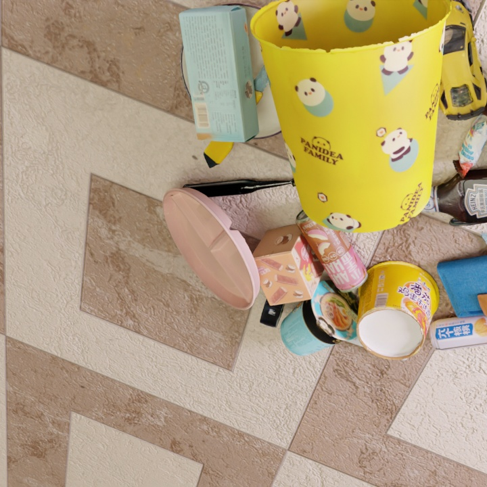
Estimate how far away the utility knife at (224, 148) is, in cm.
88.8
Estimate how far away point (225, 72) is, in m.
0.86
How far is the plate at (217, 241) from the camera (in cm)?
101.0
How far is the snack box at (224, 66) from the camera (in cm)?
83.5
